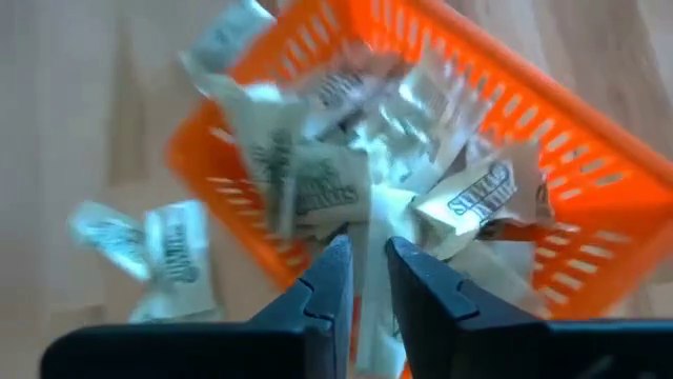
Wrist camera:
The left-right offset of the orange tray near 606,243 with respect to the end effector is 0.08 m right.
